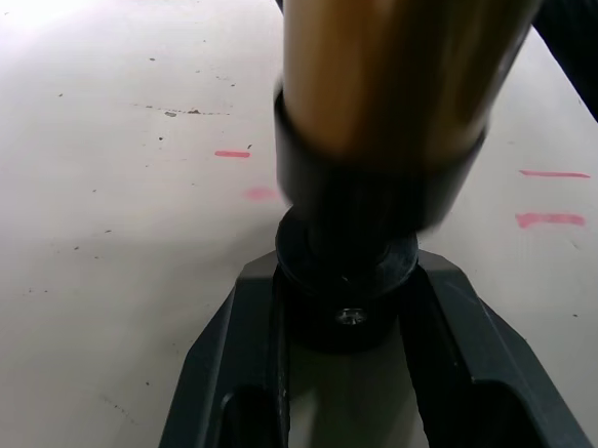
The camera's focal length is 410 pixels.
Give me the direct distance from the point at column 319, row 418 to the point at column 152, row 267. (Unit: inches) Return JSON. Answer: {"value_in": 2.1}
depth check: the point at column 348, row 410 vs the point at column 504, row 345, which is farther
Return JSON. Answer: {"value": "point at column 348, row 410"}
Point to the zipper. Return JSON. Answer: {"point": null}
